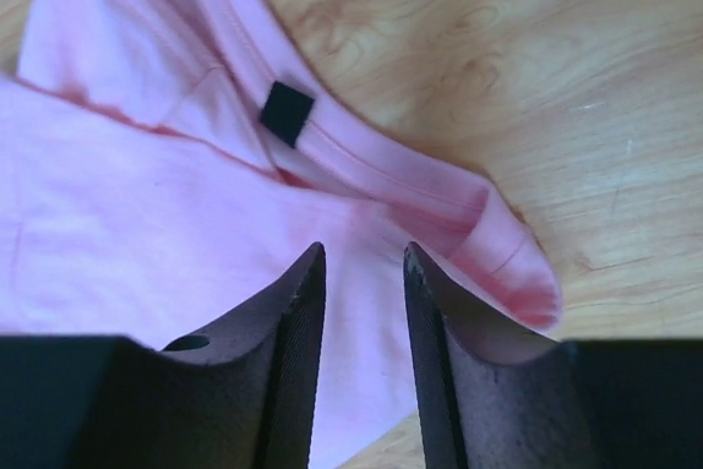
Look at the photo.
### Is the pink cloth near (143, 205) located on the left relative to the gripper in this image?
Yep.

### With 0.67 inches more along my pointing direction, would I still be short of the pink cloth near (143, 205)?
Yep.

